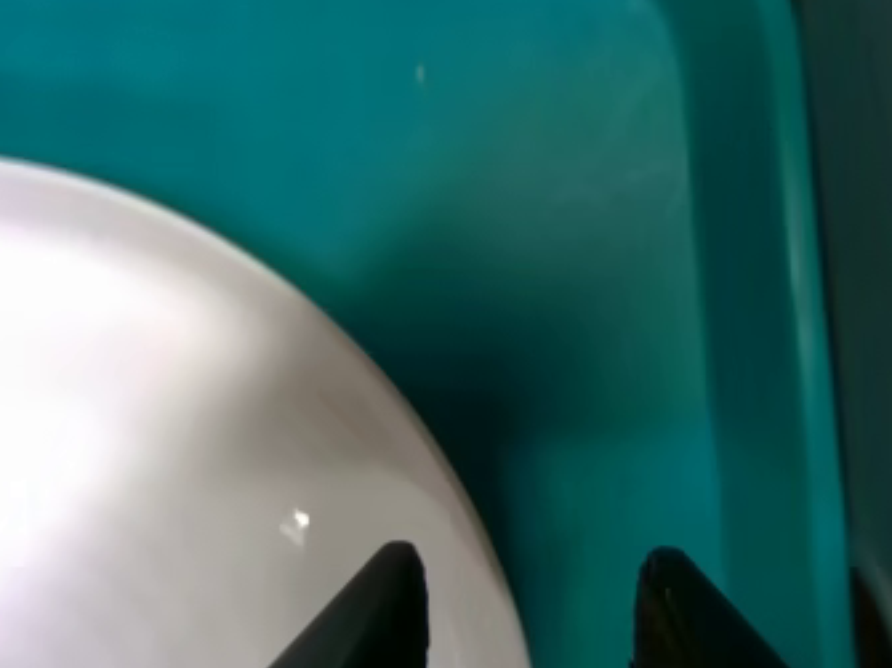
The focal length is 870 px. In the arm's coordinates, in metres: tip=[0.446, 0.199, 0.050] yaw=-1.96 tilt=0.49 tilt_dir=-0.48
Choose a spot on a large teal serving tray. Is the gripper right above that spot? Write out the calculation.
Large teal serving tray: pixel (395, 27)
Going straight down, the gripper lands at: (512, 499)
Error right in the image: about -0.022 m
Error up in the image: about 0.082 m
Image right, in the arm's axes = (cos(yaw), sin(yaw)) = (cos(-1.96), sin(-1.96)) = (-0.379, -0.925)
Image up, in the arm's axes = (-sin(yaw), cos(yaw)) = (0.925, -0.379)
Move = error right * image right + error up * image up = -0.022 * (-0.379, -0.925) + 0.082 * (0.925, -0.379) = (0.084, -0.011) m
Goal = tip + move = (0.446, 0.199) + (0.084, -0.011) = (0.530, 0.188) m
Length of the move = sqrt(0.084^2 + (-0.011)^2) = 0.085 m
Lined up (within 0.02 m)? 0.085 >= 0.02, so no
